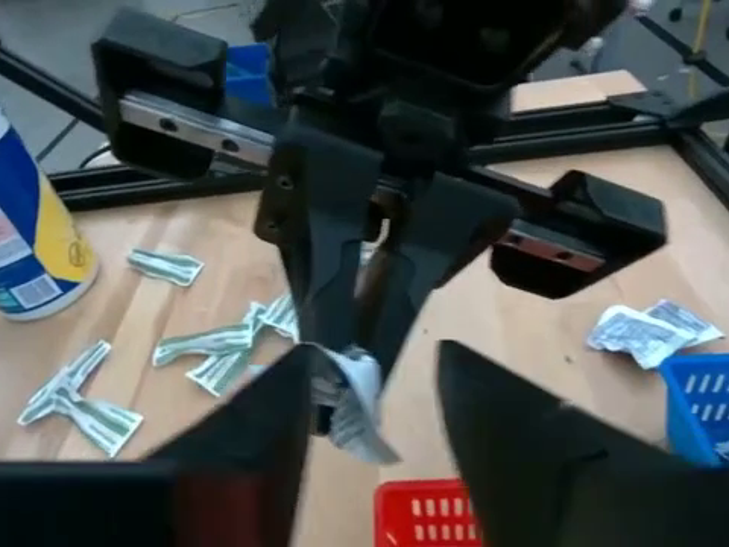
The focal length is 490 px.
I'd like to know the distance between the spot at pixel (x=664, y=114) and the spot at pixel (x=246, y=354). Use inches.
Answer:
18.6
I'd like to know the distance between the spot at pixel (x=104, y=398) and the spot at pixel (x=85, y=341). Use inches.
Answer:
3.0
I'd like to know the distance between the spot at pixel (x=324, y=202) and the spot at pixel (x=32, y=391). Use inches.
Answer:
14.9
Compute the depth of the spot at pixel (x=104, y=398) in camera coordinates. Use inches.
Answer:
14.6
